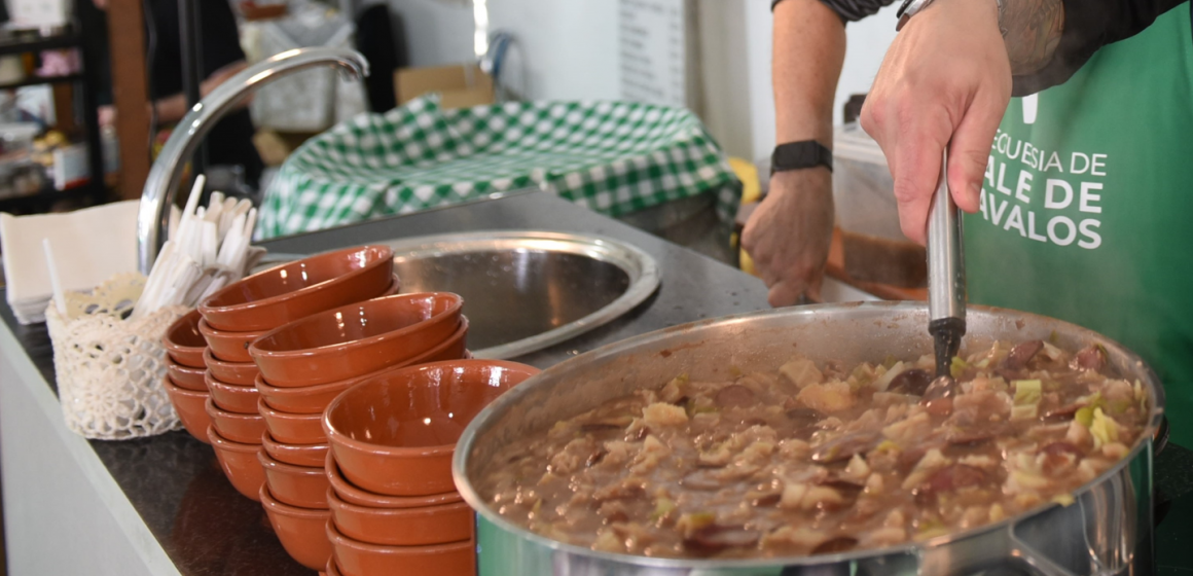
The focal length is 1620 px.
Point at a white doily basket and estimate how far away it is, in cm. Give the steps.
Location: (112, 363)
Edges: (99, 285), (125, 439)
Size in pixels = √((125 − 99)² + (439 − 285)²) = 156 px
True size ≈ 12.2 cm
Depth = focal length × true size ÷ size in pixels = 1620 × 12.2 ÷ 156 = 126.7 cm
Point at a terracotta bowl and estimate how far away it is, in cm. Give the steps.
Location: (412, 423)
Edges: (339, 463), (525, 365)
Size in pixels = √((525 − 339)² + (463 − 365)²) = 210 px
True size ≈ 12.9 cm
Depth = focal length × true size ÷ size in pixels = 1620 × 12.9 ÷ 210 = 99.5 cm
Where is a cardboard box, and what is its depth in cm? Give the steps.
Location: (445, 84)
Edges: (394, 81), (492, 87)
Size in pixels = √((492 − 394)² + (87 − 81)²) = 98 px
True size ≈ 26.0 cm
Depth = focal length × true size ÷ size in pixels = 1620 × 26.0 ÷ 98 = 429.8 cm
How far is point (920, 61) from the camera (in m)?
0.95
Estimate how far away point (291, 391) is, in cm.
102.3
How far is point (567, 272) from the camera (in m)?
1.66
